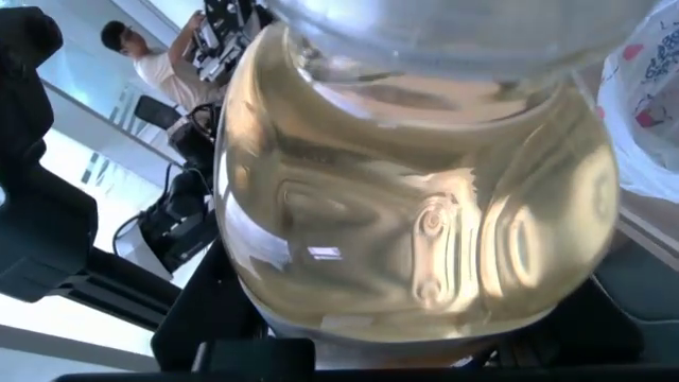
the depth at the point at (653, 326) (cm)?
around 91.8 cm
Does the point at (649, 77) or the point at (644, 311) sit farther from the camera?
the point at (644, 311)
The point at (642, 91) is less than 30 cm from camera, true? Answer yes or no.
no
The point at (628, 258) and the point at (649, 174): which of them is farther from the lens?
the point at (628, 258)
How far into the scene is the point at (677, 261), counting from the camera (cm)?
around 44.7 cm
